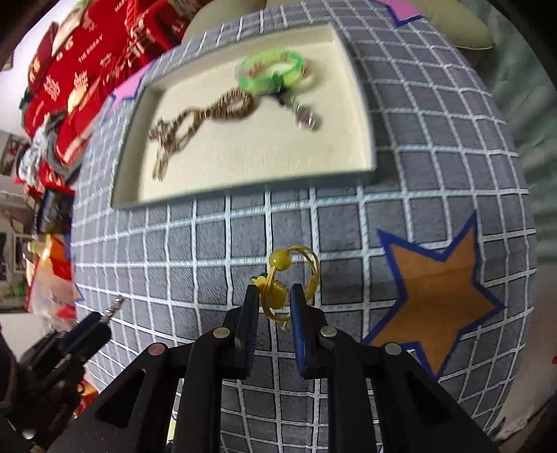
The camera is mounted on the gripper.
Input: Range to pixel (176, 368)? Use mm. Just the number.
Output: 65
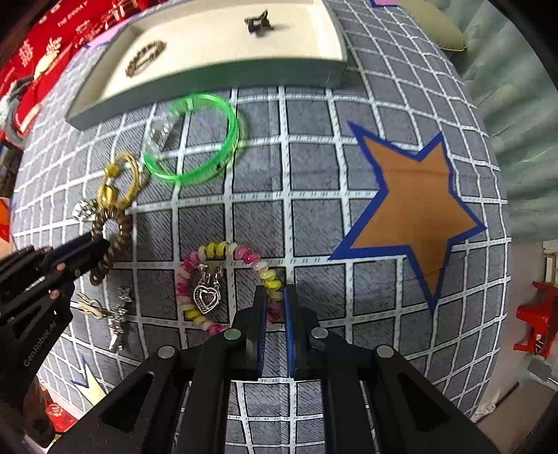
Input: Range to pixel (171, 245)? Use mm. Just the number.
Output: 140
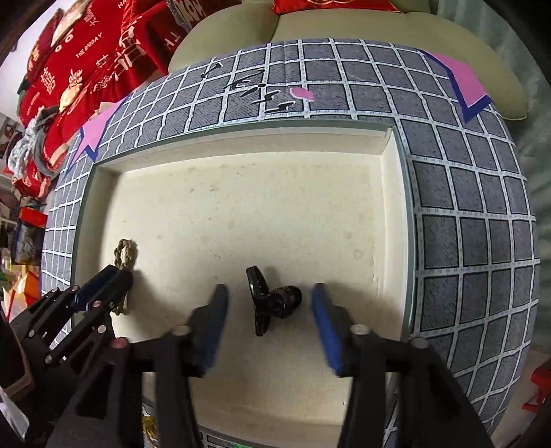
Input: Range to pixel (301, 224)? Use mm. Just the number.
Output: 137
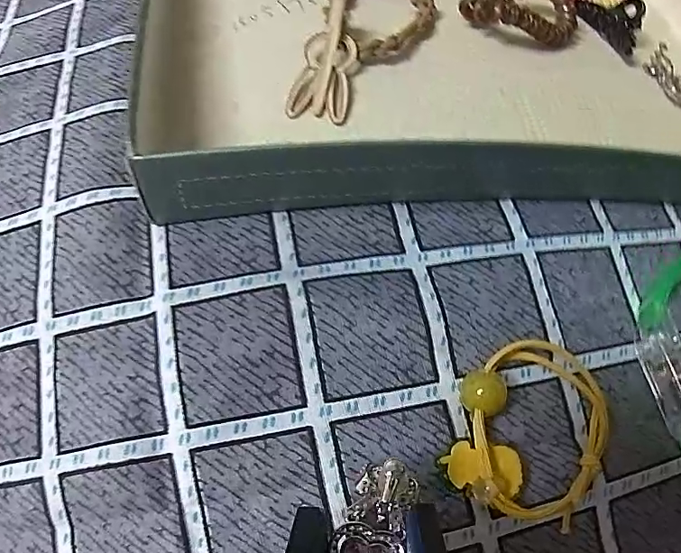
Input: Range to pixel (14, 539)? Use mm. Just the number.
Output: 124
